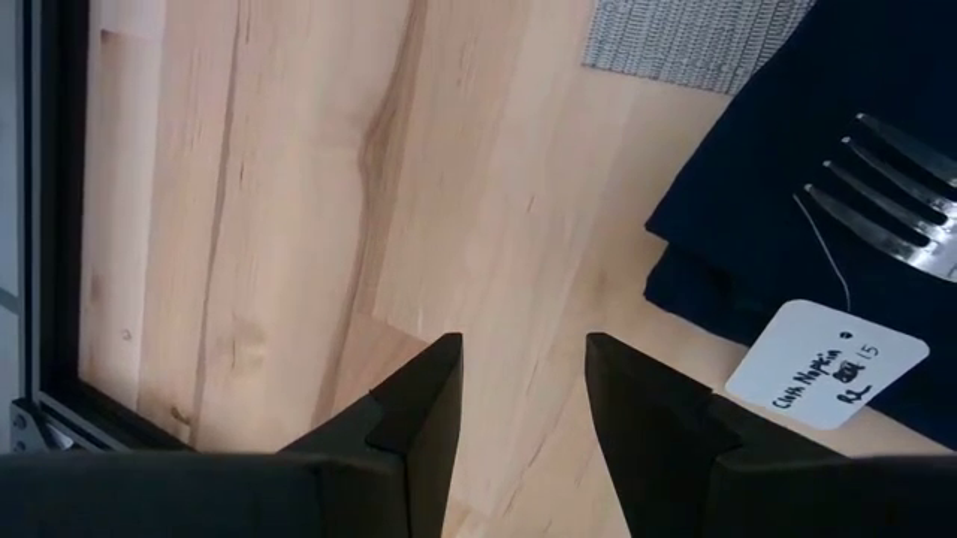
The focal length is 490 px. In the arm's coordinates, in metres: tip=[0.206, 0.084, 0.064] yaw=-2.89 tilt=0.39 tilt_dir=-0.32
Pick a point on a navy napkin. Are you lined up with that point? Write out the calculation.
Navy napkin: pixel (865, 60)
Spot straight below the gripper: (576, 297)
Offset right in the picture ≈ 0.075 m
Offset up in the picture ≈ 0.070 m
Picture right, in the arm's axes = (cos(yaw), sin(yaw)) = (cos(-2.89), sin(-2.89)) = (-0.969, -0.249)
Picture up, in the arm's axes = (-sin(yaw), cos(yaw)) = (0.249, -0.969)
Move = offset right × picture right + offset up × picture up = 0.075 × (-0.969, -0.249) + 0.070 × (0.249, -0.969) = (-0.055, -0.087) m
Target = tip + move = (0.206, 0.084) + (-0.055, -0.087) = (0.151, -0.003) m
Length of the move = √((-0.055)² + (-0.087)²) = 0.103 m
Lined up (within 0.02 m)? 0.103 ≥ 0.02, so no
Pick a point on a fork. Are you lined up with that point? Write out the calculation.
Fork: pixel (932, 259)
Spot straight below the gripper: (576, 297)
Offset right in the picture ≈ 0.101 m
Offset up in the picture ≈ 0.018 m
Picture right, in the arm's axes = (cos(yaw), sin(yaw)) = (cos(-2.89), sin(-2.89)) = (-0.969, -0.249)
Picture up, in the arm's axes = (-sin(yaw), cos(yaw)) = (0.249, -0.969)
Move = offset right × picture right + offset up × picture up = 0.101 × (-0.969, -0.249) + 0.018 × (0.249, -0.969) = (-0.093, -0.043) m
Target = tip + move = (0.206, 0.084) + (-0.093, -0.043) = (0.113, 0.041) m
Length of the move = √((-0.093)² + (-0.043)²) = 0.102 m
Lined up (within 0.02 m)? 0.102 ≥ 0.02, so no
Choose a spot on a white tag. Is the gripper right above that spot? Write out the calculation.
White tag: pixel (826, 357)
Spot straight below the gripper: (576, 297)
Offset right in the picture ≈ 0.076 m
Offset up in the picture ≈ -0.011 m
Picture right, in the arm's axes = (cos(yaw), sin(yaw)) = (cos(-2.89), sin(-2.89)) = (-0.969, -0.249)
Picture up, in the arm's axes = (-sin(yaw), cos(yaw)) = (0.249, -0.969)
Move = offset right × picture right + offset up × picture up = 0.076 × (-0.969, -0.249) + (-0.011) × (0.249, -0.969) = (-0.076, -0.008) m
Target = tip + move = (0.206, 0.084) + (-0.076, -0.008) = (0.130, 0.076) m
Length of the move = √((-0.076)² + (-0.008)²) = 0.076 m
Lined up (within 0.02 m)? 0.076 ≥ 0.02, so no
